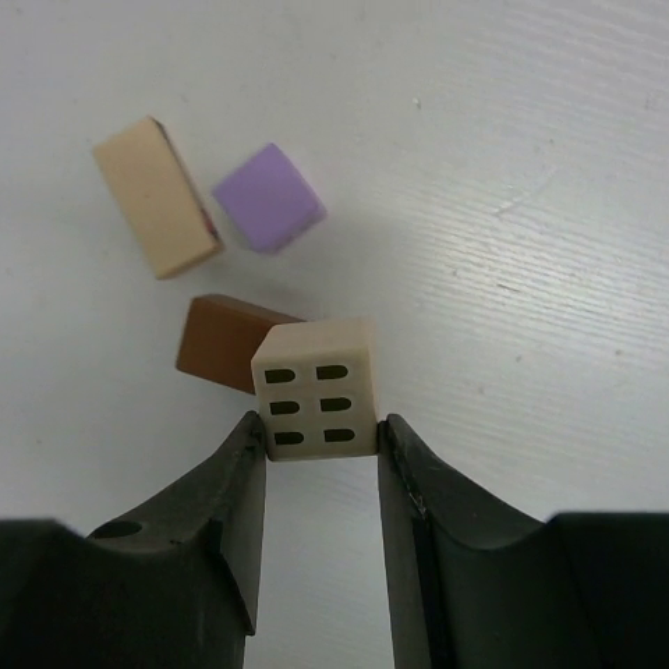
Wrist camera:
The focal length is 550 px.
Cropping away the half of the image with the dark brown block at (216, 343), which half would be kept, right or left?
Right.

If the image were flipped so that left becomes right, which side of the purple block at (269, 197) would the tan block at (155, 213) be on, left or right?
Right.

If the camera's near clipping plane were pushed steadily outward, which of the light cream block at (317, 390) or the dark brown block at (216, 343) would get clipped first?
The light cream block.

If the photo were cut along a vertical line running between the tan block at (155, 213) and the purple block at (269, 197), which piece would hold the tan block at (155, 213), the left or right one?
Left.

With sorted(objs, key=lambda o: o.x), would the dark brown block at (216, 343) appear before or after a detection at the image's centre column?
Before.

If a sonar at the camera pinged, whose echo would come back first, the light cream block at (317, 390) or the tan block at (155, 213)?
The light cream block.

